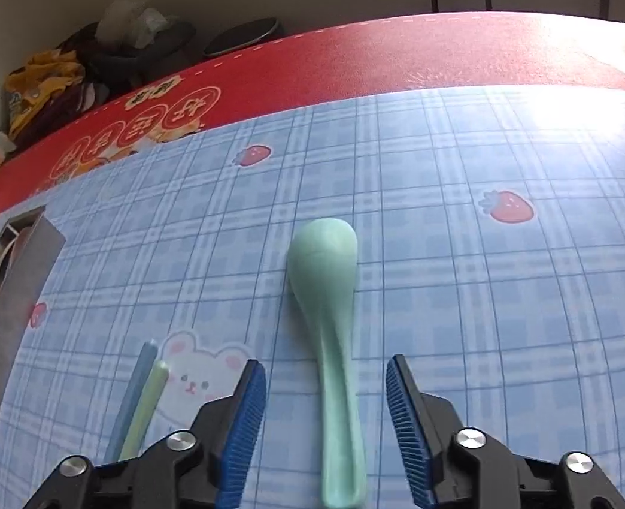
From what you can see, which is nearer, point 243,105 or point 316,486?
point 316,486

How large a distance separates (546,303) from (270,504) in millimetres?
148

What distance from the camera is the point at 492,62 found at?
271 millimetres

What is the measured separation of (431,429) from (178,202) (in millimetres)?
240

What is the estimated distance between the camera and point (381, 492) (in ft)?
0.387

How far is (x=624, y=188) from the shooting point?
6.35 inches

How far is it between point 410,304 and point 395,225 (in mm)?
49

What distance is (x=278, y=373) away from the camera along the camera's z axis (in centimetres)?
16.1

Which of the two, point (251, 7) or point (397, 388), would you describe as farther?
point (251, 7)

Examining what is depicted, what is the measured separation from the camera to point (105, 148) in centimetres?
39.0

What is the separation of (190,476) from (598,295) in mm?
177

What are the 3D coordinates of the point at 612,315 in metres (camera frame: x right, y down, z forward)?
(0.137, 0.025, 0.127)

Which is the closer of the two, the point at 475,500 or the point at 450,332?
the point at 475,500

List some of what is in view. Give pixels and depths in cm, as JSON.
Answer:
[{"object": "counter", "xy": [568, 364], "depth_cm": 12.3}, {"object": "blue chopstick", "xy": [130, 396], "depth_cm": 16.7}, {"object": "green spoon", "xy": [331, 357], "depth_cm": 15.1}]

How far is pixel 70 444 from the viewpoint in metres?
0.166

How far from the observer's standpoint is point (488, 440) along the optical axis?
7.1 centimetres

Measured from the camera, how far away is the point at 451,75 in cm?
27.1

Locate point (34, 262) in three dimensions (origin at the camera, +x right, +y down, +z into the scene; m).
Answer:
(-0.242, 0.002, 0.256)
